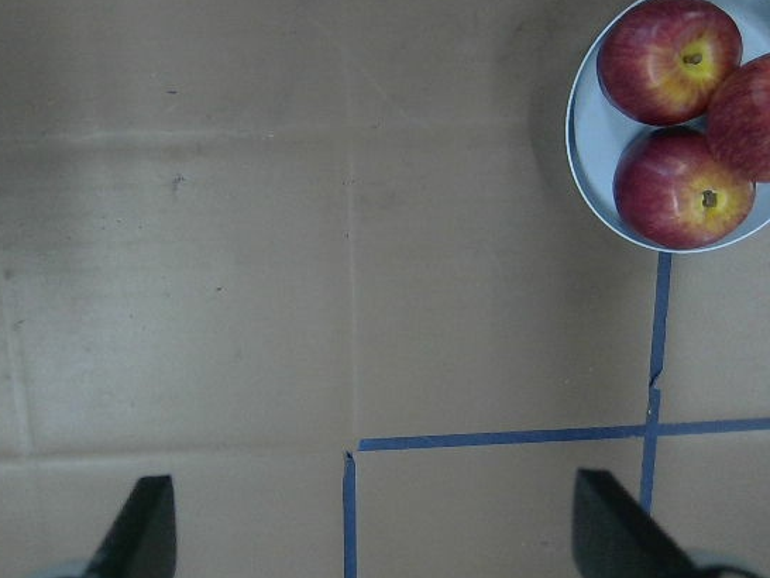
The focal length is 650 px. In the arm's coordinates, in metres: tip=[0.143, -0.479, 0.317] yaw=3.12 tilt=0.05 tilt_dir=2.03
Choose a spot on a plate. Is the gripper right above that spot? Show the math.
Plate: pixel (598, 128)
Going straight down, the gripper lands at: (329, 272)
Error right in the picture: about 0.189 m
Error up in the picture: about 0.100 m
Picture right, in the arm's axes = (cos(yaw), sin(yaw)) = (cos(3.12), sin(3.12)) = (-1.000, 0.022)
Picture up, in the arm's axes = (-sin(yaw), cos(yaw)) = (-0.022, -1.000)
Move = error right * picture right + error up * picture up = 0.189 * (-1.000, 0.022) + 0.100 * (-0.022, -1.000) = (-0.191, -0.096) m
Goal = tip + move = (0.143, -0.479) + (-0.191, -0.096) = (-0.048, -0.575) m
Distance to move = sqrt((-0.191)^2 + (-0.096)^2) = 0.214 m
Lined up (within 0.02 m)? 0.214 >= 0.02, so no
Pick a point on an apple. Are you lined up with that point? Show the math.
Apple: pixel (671, 48)
Going straight down, the gripper lands at: (329, 272)
Error right in the picture: about 0.201 m
Error up in the picture: about 0.143 m
Picture right, in the arm's axes = (cos(yaw), sin(yaw)) = (cos(3.12), sin(3.12)) = (-1.000, 0.022)
Picture up, in the arm's axes = (-sin(yaw), cos(yaw)) = (-0.022, -1.000)
Move = error right * picture right + error up * picture up = 0.201 * (-1.000, 0.022) + 0.143 * (-0.022, -1.000) = (-0.204, -0.139) m
Goal = tip + move = (0.143, -0.479) + (-0.204, -0.139) = (-0.061, -0.618) m
Distance to move = sqrt((-0.204)^2 + (-0.139)^2) = 0.247 m
Lined up (within 0.02 m)? 0.247 >= 0.02, so no
